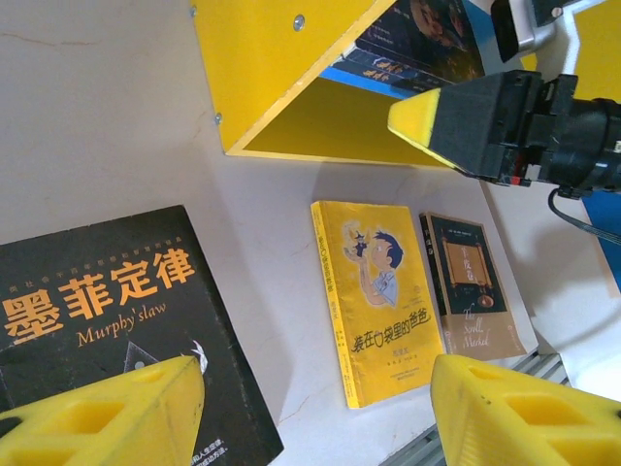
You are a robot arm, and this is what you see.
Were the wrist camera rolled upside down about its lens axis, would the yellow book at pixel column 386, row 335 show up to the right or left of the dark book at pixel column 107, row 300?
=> left
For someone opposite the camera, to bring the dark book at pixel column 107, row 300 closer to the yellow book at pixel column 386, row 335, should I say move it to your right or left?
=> left
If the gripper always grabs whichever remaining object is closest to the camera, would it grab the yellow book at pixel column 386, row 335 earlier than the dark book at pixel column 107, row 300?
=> no
